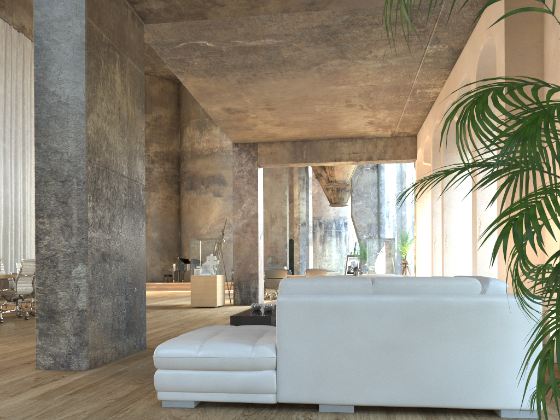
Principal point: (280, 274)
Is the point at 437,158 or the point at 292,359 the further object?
the point at 437,158

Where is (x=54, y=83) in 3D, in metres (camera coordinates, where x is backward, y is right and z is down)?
(-3.77, -1.77, -1.50)

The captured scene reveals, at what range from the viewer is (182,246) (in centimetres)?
2661

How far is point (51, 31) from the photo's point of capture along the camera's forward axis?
3.77m

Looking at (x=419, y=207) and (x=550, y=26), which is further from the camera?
(x=419, y=207)

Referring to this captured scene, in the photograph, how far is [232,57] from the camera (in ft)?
22.6

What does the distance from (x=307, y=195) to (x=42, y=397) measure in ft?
55.8

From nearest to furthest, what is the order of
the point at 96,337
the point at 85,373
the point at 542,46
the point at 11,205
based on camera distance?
the point at 85,373 < the point at 96,337 < the point at 542,46 < the point at 11,205

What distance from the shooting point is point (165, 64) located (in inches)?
975

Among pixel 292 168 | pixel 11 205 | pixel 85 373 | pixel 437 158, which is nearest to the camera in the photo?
pixel 85 373

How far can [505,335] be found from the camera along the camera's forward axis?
2.43 metres

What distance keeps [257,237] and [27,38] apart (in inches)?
455

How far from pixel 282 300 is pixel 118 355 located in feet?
7.46

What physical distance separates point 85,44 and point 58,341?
232 cm

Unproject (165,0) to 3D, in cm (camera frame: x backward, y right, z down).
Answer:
(-441, -105, -252)

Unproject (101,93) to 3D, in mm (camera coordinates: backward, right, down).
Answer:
(-3974, -1472, -1503)

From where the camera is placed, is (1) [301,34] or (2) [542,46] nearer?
(2) [542,46]

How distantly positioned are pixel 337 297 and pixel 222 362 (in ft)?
2.33

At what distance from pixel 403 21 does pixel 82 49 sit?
401cm

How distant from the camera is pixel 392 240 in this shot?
55.4 m

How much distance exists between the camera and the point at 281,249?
18.3m

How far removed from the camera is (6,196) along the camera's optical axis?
49.2 feet

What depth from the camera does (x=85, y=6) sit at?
3.74 meters
